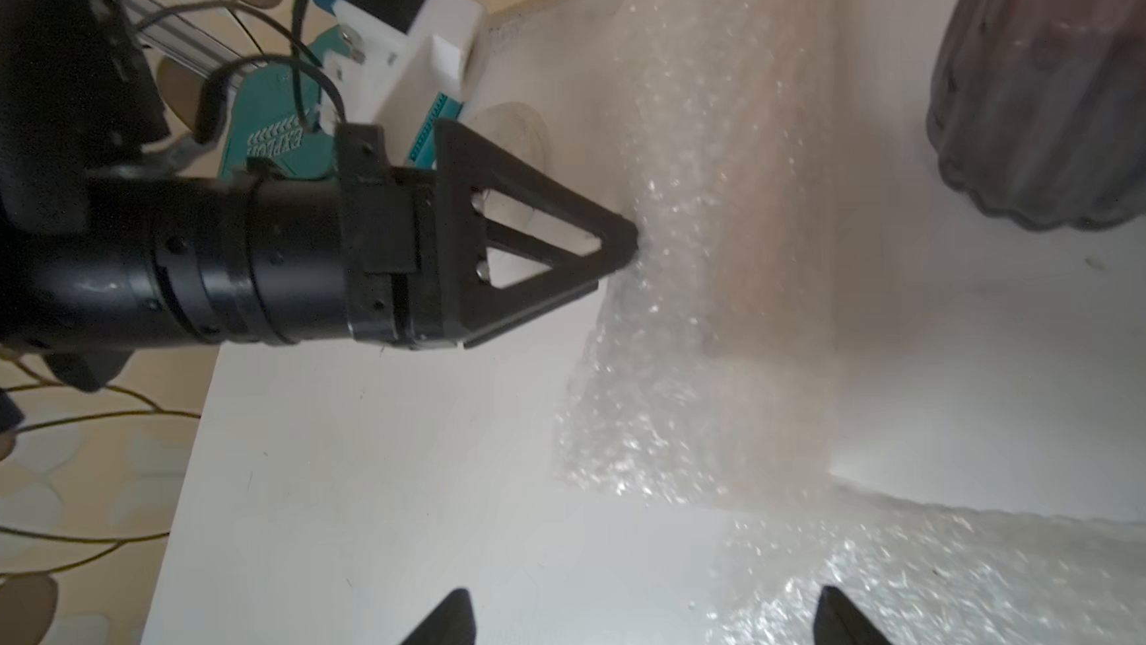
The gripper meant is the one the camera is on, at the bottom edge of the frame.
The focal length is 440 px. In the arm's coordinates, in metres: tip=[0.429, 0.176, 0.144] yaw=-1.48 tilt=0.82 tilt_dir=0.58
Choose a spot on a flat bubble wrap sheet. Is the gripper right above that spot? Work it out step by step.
Flat bubble wrap sheet: at (1022, 627)
Spot straight below the gripper: (762, 544)
Offset right in the picture ~ 0.093 m
Offset up in the picture ~ -0.020 m
Picture right, in the arm's axes = (cos(yaw), sin(yaw)) = (cos(-1.48), sin(-1.48)) = (0.091, -0.996)
Picture up, in the arm's axes = (-sin(yaw), cos(yaw)) = (0.996, 0.091)
Move = offset right * picture right + offset up * picture up = 0.093 * (0.091, -0.996) + (-0.020) * (0.996, 0.091) = (-0.011, -0.094) m
Goal = tip + move = (0.429, 0.176) + (-0.011, -0.094) = (0.418, 0.082) m
Length of the move = sqrt((-0.011)**2 + (-0.094)**2) = 0.095 m
Lined up (within 0.02 m)? 0.095 >= 0.02, so no
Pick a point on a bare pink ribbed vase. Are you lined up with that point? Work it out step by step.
Bare pink ribbed vase: at (1091, 112)
Spot straight below the gripper: (762, 544)
Offset right in the picture ~ 0.117 m
Offset up in the picture ~ 0.129 m
Picture right, in the arm's axes = (cos(yaw), sin(yaw)) = (cos(-1.48), sin(-1.48)) = (0.091, -0.996)
Picture up, in the arm's axes = (-sin(yaw), cos(yaw)) = (0.996, 0.091)
Move = offset right * picture right + offset up * picture up = 0.117 * (0.091, -0.996) + 0.129 * (0.996, 0.091) = (0.139, -0.105) m
Goal = tip + move = (0.429, 0.176) + (0.139, -0.105) = (0.568, 0.071) m
Length of the move = sqrt(0.139**2 + (-0.105)**2) = 0.174 m
Lined up (within 0.02 m)? 0.174 >= 0.02, so no
